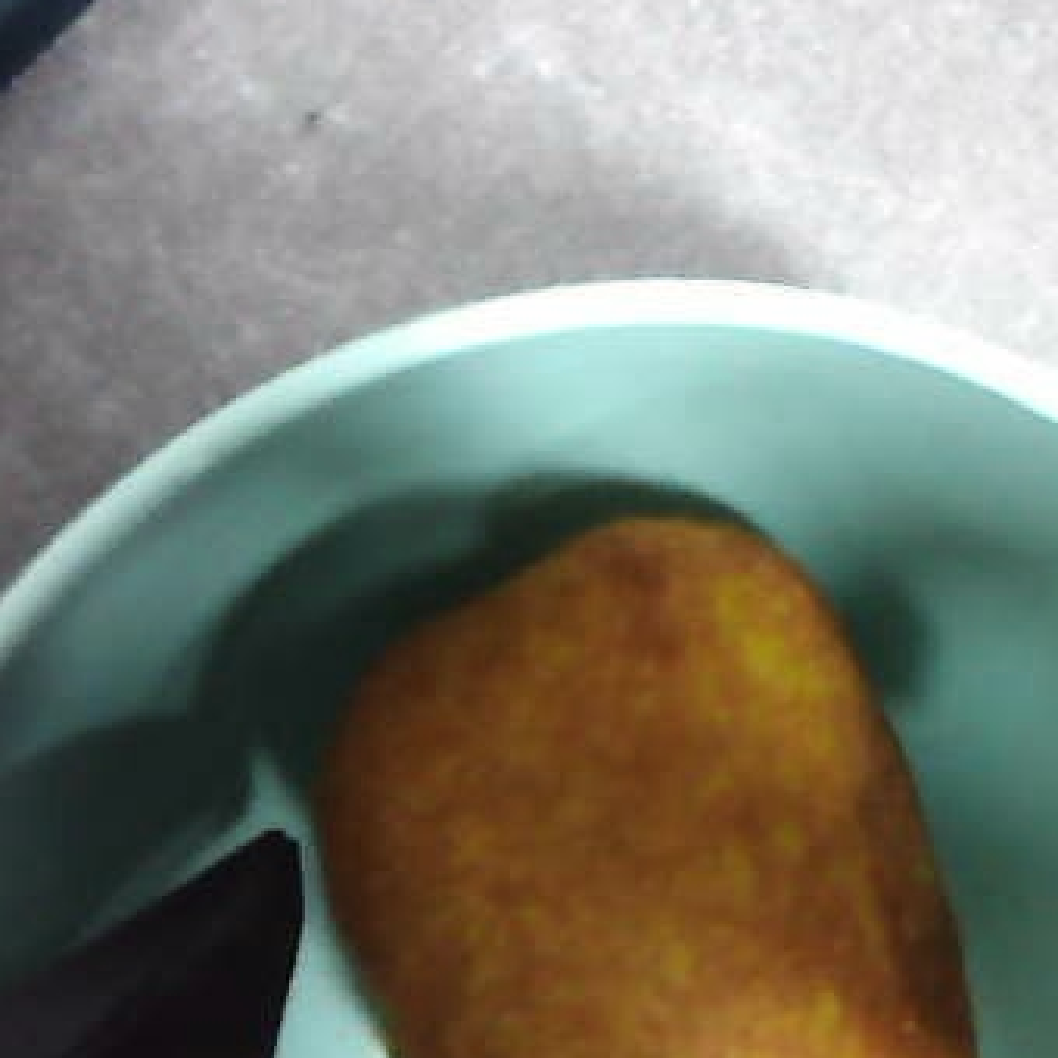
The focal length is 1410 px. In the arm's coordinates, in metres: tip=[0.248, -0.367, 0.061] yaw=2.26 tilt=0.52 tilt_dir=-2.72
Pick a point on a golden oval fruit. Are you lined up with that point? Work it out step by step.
Golden oval fruit: pixel (645, 897)
Where the gripper would land: (719, 864)
Error right in the image ≈ -0.008 m
Error up in the image ≈ -0.001 m
Image right, in the arm's axes = (cos(yaw), sin(yaw)) = (cos(2.26), sin(2.26)) = (-0.636, 0.772)
Image up, in the arm's axes = (-sin(yaw), cos(yaw)) = (-0.772, -0.636)
Move = error right · image right + error up · image up = -0.008 · (-0.636, 0.772) + (-0.001) · (-0.772, -0.636) = (0.006, -0.006) m
New position = tip + move = (0.248, -0.367) + (0.006, -0.006) = (0.254, -0.373) m
Length of the move = √(0.006² + (-0.006)²) = 0.008 m
Lined up (within 0.02 m)? 0.008 < 0.02, so yes
